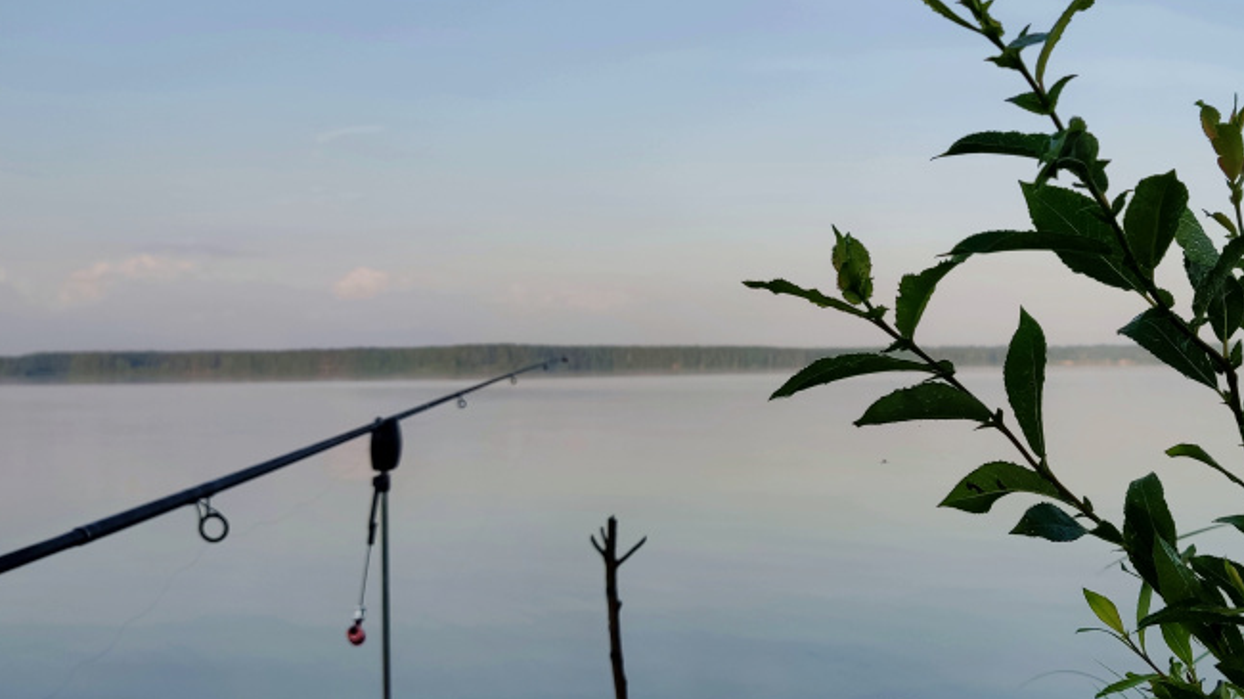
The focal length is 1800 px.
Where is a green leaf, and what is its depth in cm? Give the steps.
Location: (844, 370)
Endpoints: (772, 393), (923, 364)
Span in pixels = sqrt((923 - 772)**2 + (393 - 364)**2) = 154 px
Real span ~ 7.6 cm
Depth = focal length * real span / span in pixels = 1800 * 7.6 / 154 = 88.8 cm
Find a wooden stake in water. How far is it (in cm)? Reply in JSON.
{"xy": [619, 690], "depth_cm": 328.5}
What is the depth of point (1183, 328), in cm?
91.3
